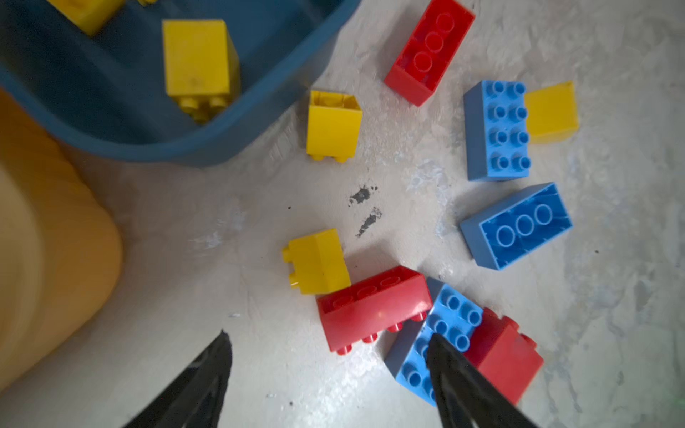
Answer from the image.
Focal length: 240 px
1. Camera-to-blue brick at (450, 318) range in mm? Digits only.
152
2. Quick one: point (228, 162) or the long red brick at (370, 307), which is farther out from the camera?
point (228, 162)
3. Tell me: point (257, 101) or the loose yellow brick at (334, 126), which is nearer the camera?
point (257, 101)
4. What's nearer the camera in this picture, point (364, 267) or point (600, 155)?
point (364, 267)
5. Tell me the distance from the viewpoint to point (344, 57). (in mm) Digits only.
174
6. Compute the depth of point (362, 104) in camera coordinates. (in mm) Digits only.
174
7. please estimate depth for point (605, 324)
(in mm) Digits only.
186
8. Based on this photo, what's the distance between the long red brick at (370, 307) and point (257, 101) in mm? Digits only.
113
